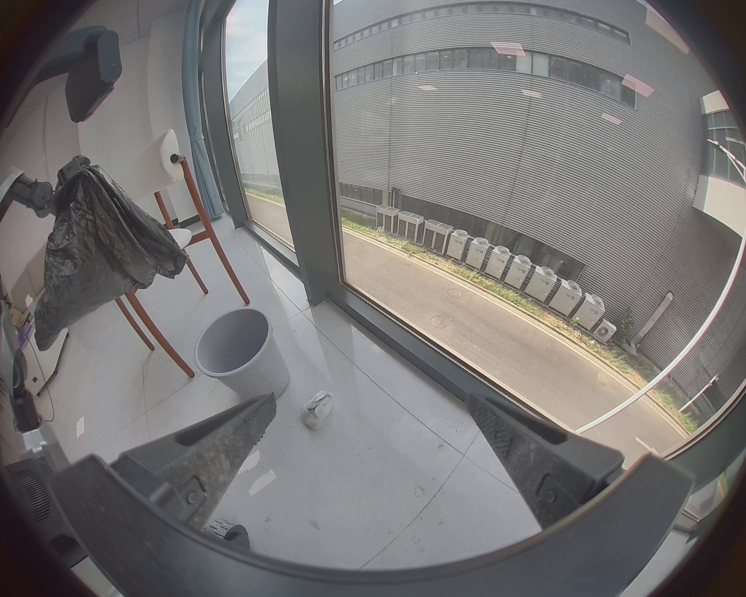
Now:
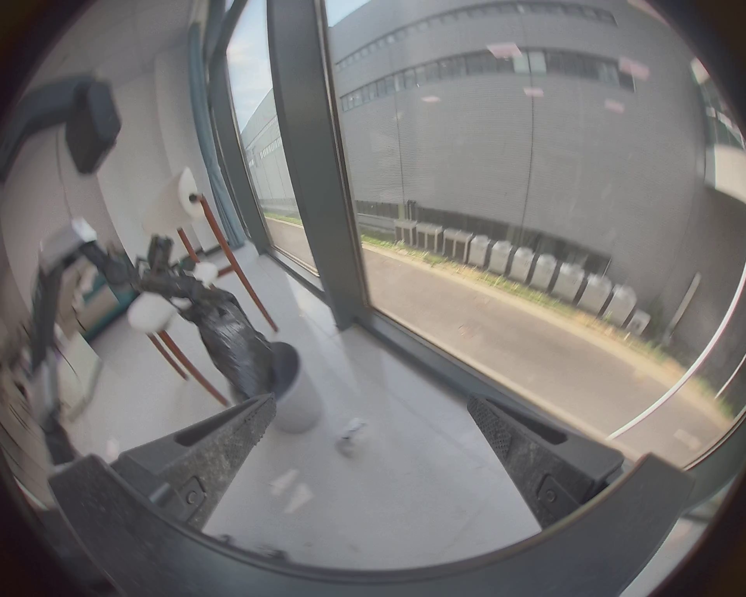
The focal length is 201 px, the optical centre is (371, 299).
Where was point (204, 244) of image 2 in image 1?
[180, 215]
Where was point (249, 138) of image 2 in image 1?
[236, 109]
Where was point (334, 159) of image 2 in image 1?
[324, 137]
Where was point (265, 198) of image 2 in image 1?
[247, 172]
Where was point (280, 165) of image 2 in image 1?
[269, 138]
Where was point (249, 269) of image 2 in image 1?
[224, 240]
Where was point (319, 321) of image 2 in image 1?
[292, 295]
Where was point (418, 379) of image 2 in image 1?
[386, 363]
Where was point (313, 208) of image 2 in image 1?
[297, 183]
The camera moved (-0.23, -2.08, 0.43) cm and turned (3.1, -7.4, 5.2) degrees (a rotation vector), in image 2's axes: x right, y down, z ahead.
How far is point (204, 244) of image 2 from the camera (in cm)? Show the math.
In image 1: (180, 215)
Lens distortion: too large to triangulate
Depth by eye ≈ 210.6 cm
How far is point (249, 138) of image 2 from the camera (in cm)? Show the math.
In image 1: (236, 109)
Lens distortion: too large to triangulate
Depth by eye ≈ 114.7 cm
